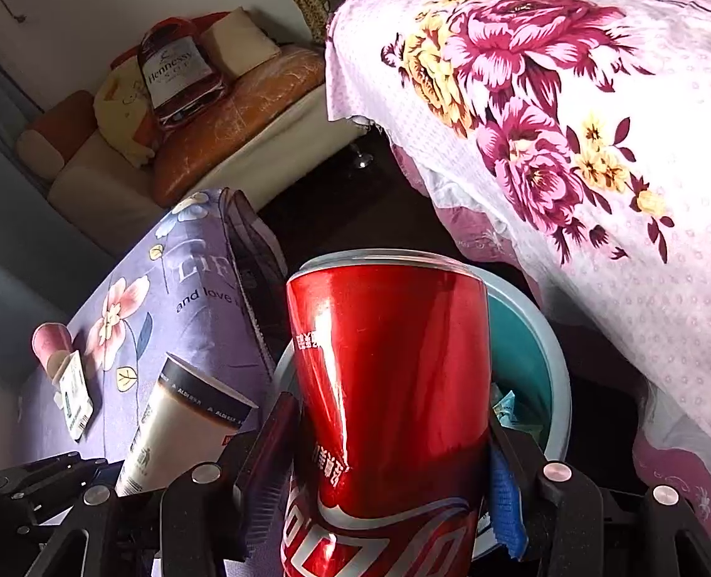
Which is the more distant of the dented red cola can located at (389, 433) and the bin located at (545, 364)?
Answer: the bin
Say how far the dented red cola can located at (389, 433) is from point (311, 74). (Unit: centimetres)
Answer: about 108.9 cm
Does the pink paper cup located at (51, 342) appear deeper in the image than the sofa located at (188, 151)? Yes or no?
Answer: no
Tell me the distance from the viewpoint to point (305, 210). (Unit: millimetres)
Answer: about 1305 mm
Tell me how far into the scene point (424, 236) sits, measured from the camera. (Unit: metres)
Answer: about 1.007 m
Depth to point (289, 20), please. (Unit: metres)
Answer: about 1.366 m
